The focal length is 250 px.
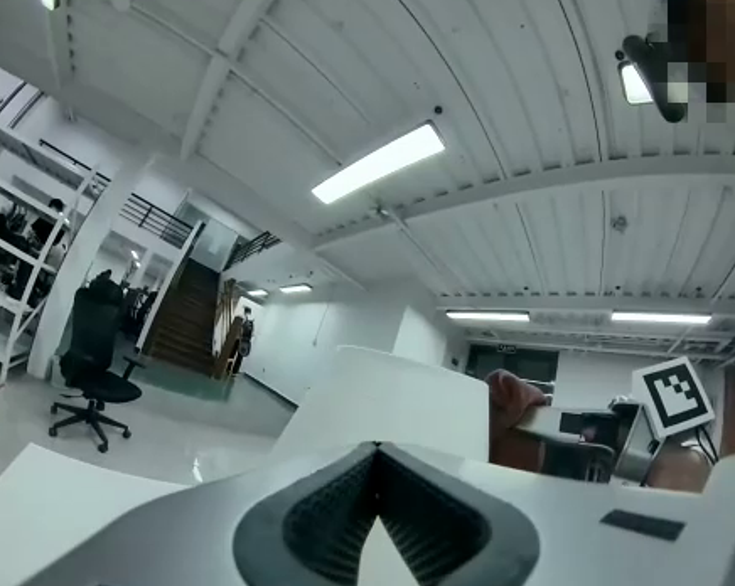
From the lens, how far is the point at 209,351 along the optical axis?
4175mm

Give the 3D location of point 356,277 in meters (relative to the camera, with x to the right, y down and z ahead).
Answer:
(-0.189, -0.279, 4.379)

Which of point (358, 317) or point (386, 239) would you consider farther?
point (358, 317)

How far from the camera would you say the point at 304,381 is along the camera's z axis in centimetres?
422.8

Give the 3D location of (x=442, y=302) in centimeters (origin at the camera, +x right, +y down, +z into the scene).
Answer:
(123.1, 14.1, 407.0)

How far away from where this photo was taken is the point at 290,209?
3.206 m

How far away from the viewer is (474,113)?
146.9cm

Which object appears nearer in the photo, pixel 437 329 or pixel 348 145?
pixel 348 145

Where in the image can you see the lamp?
(386, 398)

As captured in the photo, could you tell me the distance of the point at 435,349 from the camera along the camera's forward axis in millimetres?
4059

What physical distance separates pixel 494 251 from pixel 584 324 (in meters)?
2.040

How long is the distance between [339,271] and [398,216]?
1.799 meters

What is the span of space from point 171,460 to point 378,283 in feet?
11.684

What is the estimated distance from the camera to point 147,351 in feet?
11.305

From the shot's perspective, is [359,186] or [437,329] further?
[437,329]

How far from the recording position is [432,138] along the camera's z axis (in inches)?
52.91

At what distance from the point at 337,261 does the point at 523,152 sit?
3.008 meters

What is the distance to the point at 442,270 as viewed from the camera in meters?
3.400
